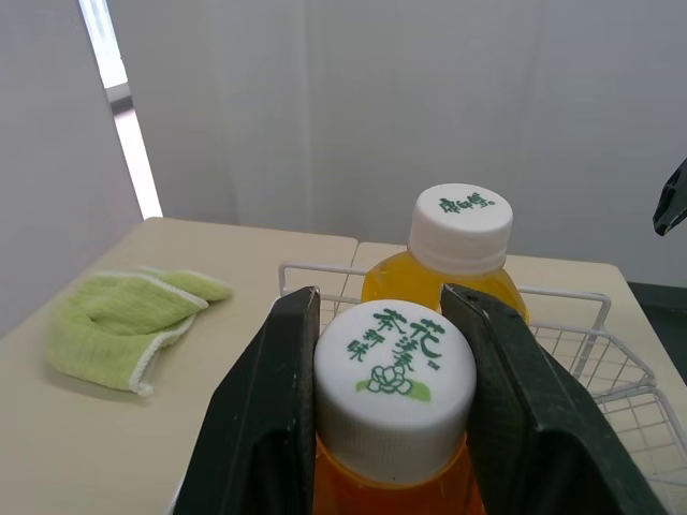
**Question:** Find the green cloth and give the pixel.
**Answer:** (123, 321)

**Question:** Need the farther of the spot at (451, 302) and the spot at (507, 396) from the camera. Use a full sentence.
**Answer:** Measured from the camera, the farther of the spot at (451, 302) and the spot at (507, 396) is the spot at (451, 302).

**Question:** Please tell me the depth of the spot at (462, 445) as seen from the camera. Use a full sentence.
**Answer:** Relative to the camera, the spot at (462, 445) sits at a depth of 0.077 m.

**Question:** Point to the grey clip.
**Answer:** This photo doesn't show any grey clip.

